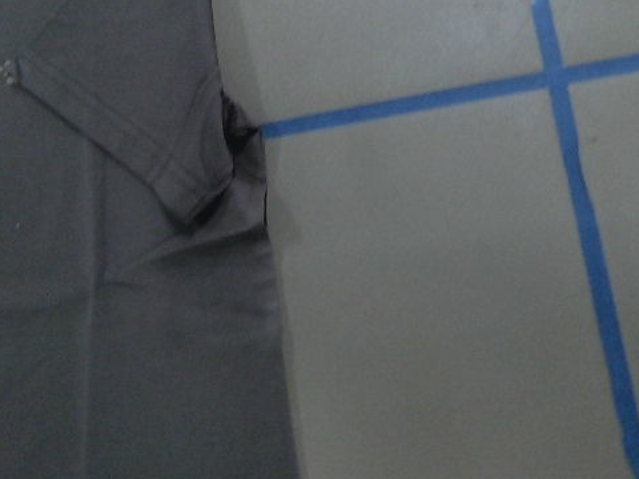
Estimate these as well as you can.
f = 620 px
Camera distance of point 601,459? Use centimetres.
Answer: 28.3 centimetres.
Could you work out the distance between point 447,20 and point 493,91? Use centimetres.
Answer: 5.0 centimetres.
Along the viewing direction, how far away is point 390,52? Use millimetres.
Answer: 343 millimetres.
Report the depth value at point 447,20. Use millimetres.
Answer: 338 millimetres.
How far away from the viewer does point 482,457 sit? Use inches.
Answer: 11.7 inches.
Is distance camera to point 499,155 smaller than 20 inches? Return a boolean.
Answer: True
